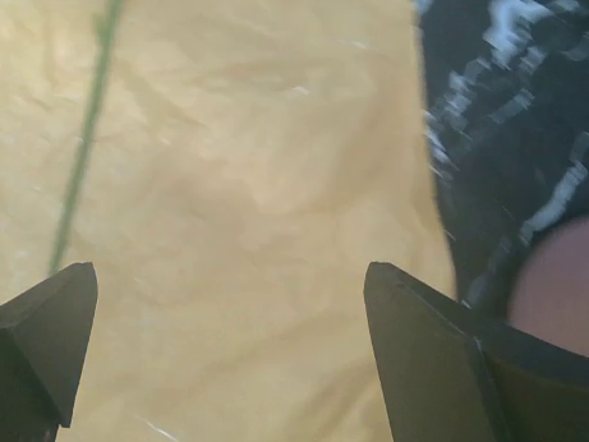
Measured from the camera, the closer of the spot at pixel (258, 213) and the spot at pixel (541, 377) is the spot at pixel (541, 377).
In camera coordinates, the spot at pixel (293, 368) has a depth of 33 cm.
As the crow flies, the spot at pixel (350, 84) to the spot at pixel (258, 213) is 9 cm.
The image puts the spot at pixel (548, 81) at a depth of 34 cm.
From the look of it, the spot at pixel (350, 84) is 32 cm from the camera.
